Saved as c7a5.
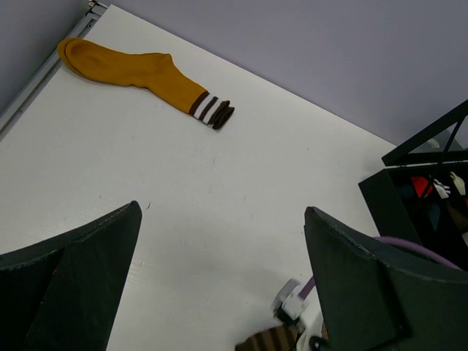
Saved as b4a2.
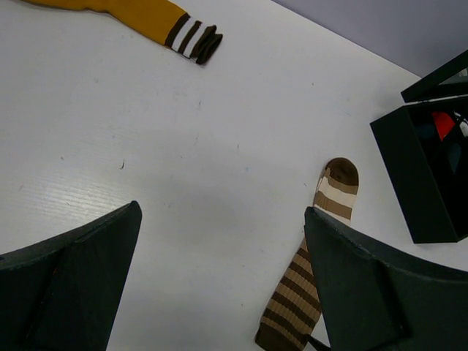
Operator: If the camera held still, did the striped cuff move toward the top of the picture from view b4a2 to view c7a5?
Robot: no
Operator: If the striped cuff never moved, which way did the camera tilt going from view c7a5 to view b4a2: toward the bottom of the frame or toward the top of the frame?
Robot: toward the bottom of the frame
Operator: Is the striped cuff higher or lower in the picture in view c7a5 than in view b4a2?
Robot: lower
